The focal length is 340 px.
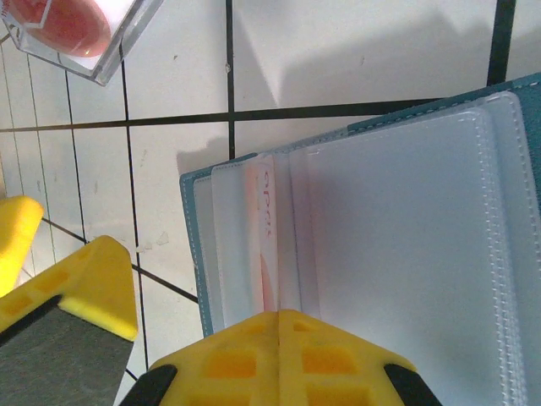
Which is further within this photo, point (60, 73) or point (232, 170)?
point (60, 73)

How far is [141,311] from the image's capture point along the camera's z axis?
24.2 cm

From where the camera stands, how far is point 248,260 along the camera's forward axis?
0.470 ft

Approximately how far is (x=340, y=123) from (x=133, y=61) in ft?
0.483

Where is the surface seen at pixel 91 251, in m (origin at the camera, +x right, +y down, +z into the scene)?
(-0.069, 0.017, 0.128)

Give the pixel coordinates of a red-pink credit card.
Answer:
[264, 245]

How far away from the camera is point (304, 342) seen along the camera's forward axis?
0.236 feet

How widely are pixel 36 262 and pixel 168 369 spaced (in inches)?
18.39

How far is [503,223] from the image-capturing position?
0.272 feet

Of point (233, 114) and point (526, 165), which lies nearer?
point (526, 165)

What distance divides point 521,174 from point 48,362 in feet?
0.467

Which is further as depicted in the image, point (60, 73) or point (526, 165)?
point (60, 73)

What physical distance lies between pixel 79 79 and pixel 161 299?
0.178m

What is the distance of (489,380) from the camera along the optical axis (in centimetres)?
9.1

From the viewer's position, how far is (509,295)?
8.4 centimetres

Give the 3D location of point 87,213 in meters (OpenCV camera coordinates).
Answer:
(-0.157, 0.006, 0.285)

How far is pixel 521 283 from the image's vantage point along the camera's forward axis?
0.083 metres

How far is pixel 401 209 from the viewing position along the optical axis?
10.0cm
